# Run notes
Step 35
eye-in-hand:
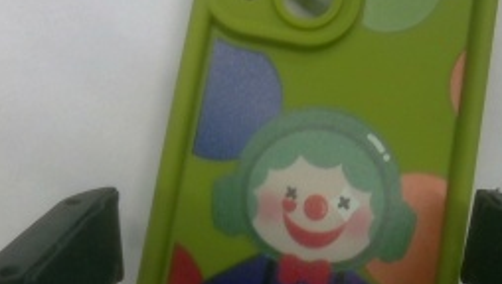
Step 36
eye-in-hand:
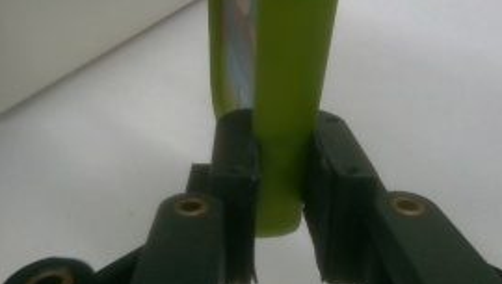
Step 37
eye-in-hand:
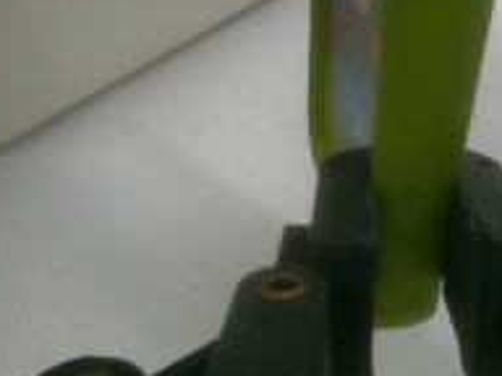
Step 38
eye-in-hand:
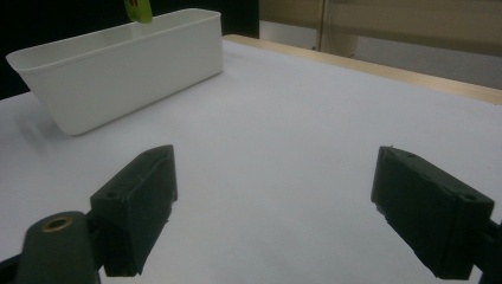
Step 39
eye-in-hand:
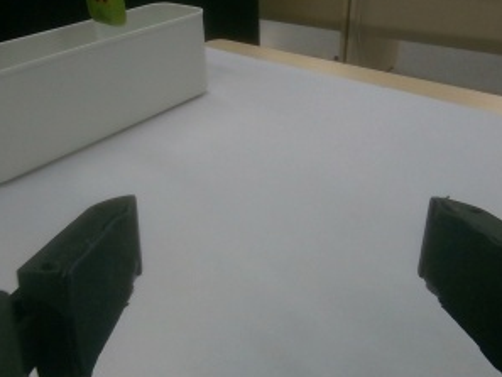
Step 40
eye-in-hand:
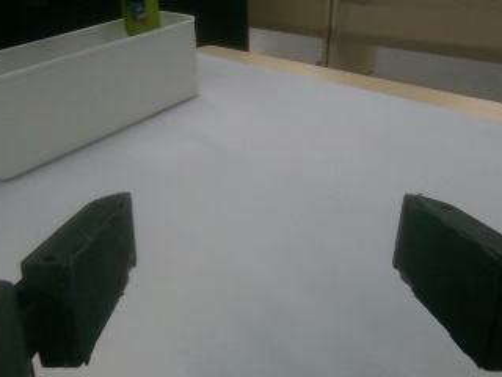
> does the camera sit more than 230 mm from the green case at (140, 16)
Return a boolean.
True
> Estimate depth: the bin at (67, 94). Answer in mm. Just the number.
322
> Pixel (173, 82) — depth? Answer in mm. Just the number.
408
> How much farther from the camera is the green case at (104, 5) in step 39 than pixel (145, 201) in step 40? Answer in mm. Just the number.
60
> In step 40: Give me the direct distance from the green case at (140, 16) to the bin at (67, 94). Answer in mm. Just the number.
140
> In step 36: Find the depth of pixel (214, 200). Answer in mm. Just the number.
73
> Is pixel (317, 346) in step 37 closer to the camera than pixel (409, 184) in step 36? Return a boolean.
True
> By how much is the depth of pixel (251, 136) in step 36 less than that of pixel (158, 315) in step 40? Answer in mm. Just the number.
115
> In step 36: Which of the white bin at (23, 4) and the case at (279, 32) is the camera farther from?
white bin
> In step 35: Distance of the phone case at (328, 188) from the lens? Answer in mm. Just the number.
89
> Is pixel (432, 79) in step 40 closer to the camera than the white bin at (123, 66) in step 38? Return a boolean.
False
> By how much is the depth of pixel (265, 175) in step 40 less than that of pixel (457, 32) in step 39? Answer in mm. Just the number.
1207
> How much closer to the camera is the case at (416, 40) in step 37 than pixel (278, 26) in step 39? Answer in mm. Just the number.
1891
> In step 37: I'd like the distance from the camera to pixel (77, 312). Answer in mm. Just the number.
212
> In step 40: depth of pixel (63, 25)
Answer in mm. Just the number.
673
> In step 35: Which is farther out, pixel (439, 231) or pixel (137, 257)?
pixel (137, 257)
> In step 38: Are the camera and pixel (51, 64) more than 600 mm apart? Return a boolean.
False
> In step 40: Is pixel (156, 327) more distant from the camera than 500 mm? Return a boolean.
False
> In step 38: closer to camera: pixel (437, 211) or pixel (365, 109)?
pixel (437, 211)
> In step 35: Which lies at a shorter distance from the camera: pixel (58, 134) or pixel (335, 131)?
pixel (335, 131)
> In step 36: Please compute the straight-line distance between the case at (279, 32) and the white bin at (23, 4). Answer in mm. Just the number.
214
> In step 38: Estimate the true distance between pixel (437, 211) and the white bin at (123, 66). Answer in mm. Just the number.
356
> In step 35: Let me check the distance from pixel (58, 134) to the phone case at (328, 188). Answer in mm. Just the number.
76
